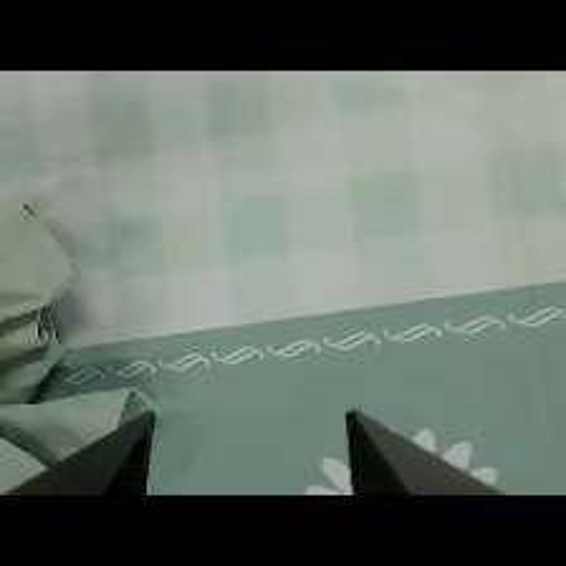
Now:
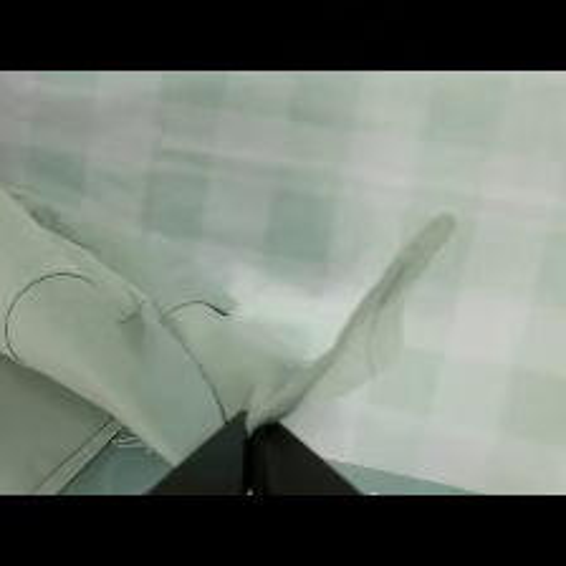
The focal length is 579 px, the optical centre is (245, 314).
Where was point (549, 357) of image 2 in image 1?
[385, 156]
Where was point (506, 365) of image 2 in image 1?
[351, 177]
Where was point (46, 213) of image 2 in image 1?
out of view
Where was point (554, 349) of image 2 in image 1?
[387, 148]
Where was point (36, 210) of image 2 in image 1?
out of view
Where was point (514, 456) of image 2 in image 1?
[390, 259]
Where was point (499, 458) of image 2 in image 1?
[377, 267]
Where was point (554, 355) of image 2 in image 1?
[389, 153]
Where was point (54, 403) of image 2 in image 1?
out of view
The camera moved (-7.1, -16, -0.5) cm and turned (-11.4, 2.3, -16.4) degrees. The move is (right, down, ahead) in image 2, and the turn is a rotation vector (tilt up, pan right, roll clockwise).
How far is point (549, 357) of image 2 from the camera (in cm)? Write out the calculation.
In image 1: (385, 156)
Lens distortion: small
Corrected for the turn = (385, 156) rotated by (11.4, -2.3, 16.4) degrees = (428, 75)
Shift in y = 75 − 357 = -282 px
Pixels from centre = 75 − 314 = -239 px
Depth = (focal length × move down − pixels from centre × move ahead) / shift = (579 × (-16) − (-239) × (-0.5)) / (-282) = (-9264 − 119.5) / (-282) = -9383.5 / (-282) = 33.3 cm
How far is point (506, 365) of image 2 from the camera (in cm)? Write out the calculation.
In image 1: (351, 177)
Lens distortion: small
Corrected for the turn = (351, 177) rotated by (11.4, -2.3, 16.4) degrees = (387, 86)
Shift in y = 86 − 365 = -279 px
Pixels from centre = 86 − 314 = -228 px
Depth = (focal length × move down − pixels from centre × move ahead) / shift = (579 × (-16) − (-228) × (-0.5)) / (-279) = (-9264 − 114) / (-279) = -9378 / (-279) = 33.6 cm
